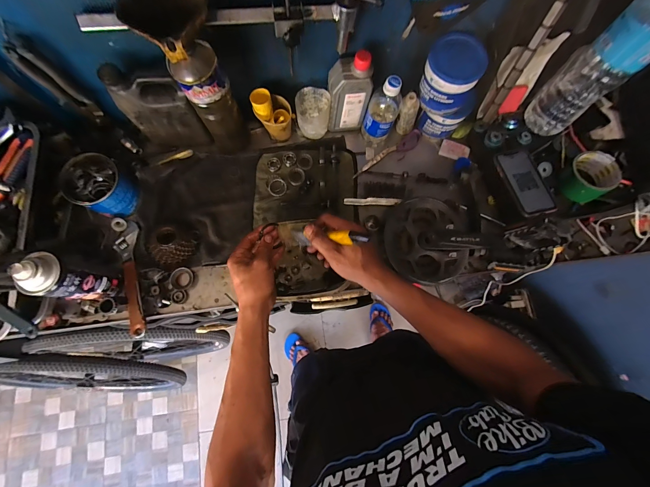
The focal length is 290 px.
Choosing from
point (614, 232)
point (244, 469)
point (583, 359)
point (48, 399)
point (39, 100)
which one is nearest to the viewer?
point (244, 469)

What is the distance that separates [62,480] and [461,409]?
1.761 m

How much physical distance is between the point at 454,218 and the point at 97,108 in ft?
2.438

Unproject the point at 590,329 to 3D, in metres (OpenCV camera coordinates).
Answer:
(0.805, 0.261, 0.865)

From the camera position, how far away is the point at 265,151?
64.2 cm

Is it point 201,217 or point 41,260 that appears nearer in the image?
point 41,260

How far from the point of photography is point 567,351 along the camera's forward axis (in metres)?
0.853

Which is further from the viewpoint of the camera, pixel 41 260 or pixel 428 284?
pixel 428 284

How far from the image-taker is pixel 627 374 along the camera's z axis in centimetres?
79.2

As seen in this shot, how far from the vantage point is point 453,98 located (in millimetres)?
543

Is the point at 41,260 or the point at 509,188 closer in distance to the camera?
the point at 41,260

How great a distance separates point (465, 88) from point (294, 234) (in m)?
0.408

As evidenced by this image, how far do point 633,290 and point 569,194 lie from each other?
422 millimetres

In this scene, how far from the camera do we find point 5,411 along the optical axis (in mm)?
1256

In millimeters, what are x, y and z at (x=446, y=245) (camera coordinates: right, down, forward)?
(242, 5, 566)

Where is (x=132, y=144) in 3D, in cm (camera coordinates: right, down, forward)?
(-42.2, -21.8, 62.6)

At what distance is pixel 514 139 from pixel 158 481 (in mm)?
1783

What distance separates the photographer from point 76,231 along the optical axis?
566 millimetres

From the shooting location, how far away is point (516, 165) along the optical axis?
60.1 centimetres

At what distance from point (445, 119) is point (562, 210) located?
0.983 feet

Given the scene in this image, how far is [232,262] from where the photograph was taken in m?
0.441

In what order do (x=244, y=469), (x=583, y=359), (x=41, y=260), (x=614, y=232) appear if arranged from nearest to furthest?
(x=244, y=469), (x=41, y=260), (x=614, y=232), (x=583, y=359)

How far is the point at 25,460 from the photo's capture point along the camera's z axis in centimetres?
120.9
